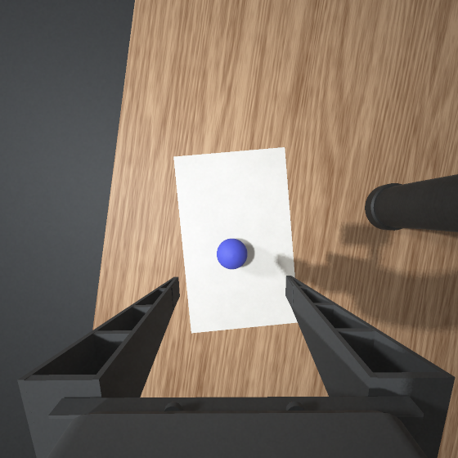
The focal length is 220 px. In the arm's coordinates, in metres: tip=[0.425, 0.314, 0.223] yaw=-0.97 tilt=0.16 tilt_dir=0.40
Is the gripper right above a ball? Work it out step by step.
Ball: pixel (231, 253)
Where the gripper would land: (227, 249)
Error right in the image: about 0.007 m
Error up in the image: about -0.008 m
Image right, in the arm's axes = (cos(yaw), sin(yaw)) = (cos(-0.97), sin(-0.97)) = (0.565, -0.825)
Image up, in the arm's axes = (-sin(yaw), cos(yaw)) = (0.825, 0.565)
Move = error right * image right + error up * image up = 0.007 * (0.565, -0.825) + (-0.008) * (0.825, 0.565) = (-0.003, -0.010) m
Target = tip + move = (0.425, 0.314) + (-0.003, -0.010) = (0.422, 0.304) m
Distance to move = sqrt((-0.003)^2 + (-0.010)^2) = 0.010 m
Lined up (within 0.02 m)? 0.010 < 0.02, so yes
